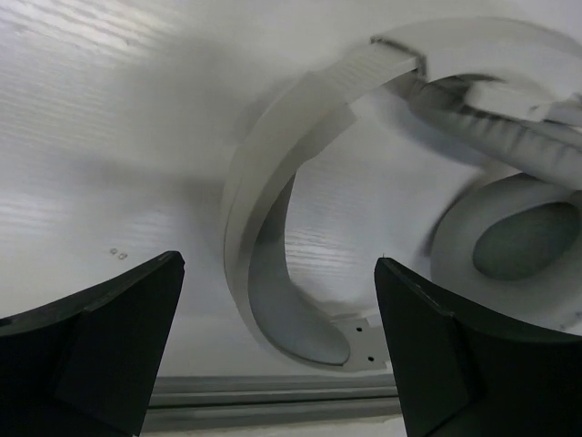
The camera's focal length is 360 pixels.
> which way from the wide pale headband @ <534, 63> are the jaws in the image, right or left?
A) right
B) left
B)
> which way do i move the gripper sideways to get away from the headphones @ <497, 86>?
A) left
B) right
A)
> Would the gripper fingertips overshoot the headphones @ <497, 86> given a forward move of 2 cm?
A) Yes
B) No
B)
